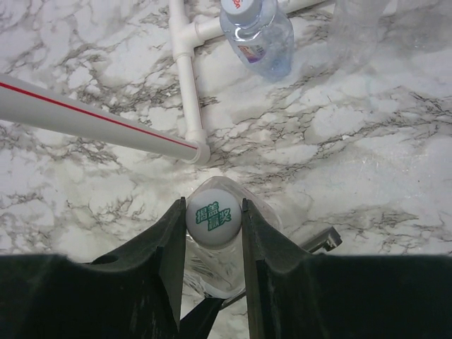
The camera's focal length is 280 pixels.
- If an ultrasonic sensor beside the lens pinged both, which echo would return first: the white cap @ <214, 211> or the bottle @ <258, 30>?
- The white cap.
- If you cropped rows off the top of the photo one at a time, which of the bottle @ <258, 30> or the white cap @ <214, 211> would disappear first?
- The bottle.
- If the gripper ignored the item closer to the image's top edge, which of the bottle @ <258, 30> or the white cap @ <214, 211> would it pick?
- The white cap.
